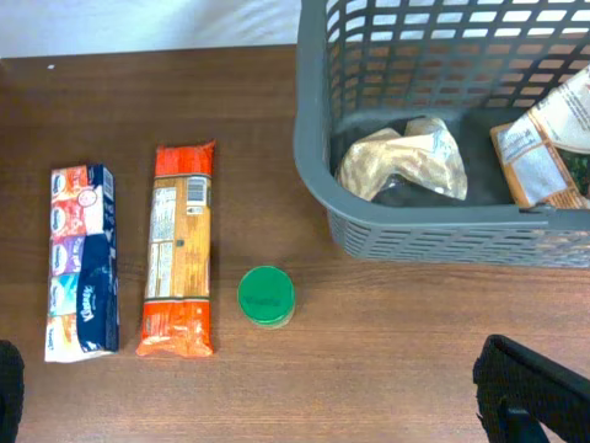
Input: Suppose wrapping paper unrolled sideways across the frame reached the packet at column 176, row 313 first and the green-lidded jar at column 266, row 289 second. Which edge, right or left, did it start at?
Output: left
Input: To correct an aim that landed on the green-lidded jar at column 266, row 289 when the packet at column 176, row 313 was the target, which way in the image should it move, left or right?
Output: left
